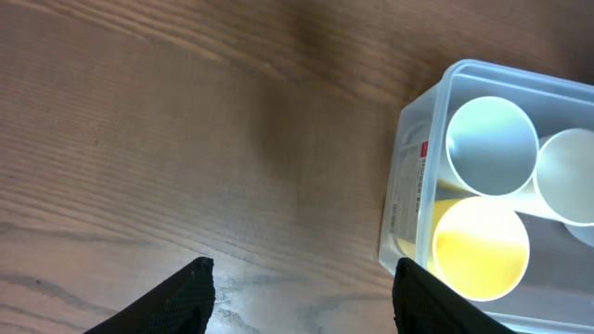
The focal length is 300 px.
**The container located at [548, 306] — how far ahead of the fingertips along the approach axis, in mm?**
The container located at [548, 306] is 150 millimeters ahead.

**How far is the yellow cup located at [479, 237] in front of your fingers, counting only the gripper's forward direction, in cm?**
Approximately 11.6 centimeters.

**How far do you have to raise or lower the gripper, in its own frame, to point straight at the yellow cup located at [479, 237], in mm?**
Move 80 millimeters down.

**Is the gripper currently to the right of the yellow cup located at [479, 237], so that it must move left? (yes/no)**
No

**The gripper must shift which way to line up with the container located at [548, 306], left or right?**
Easy: right.

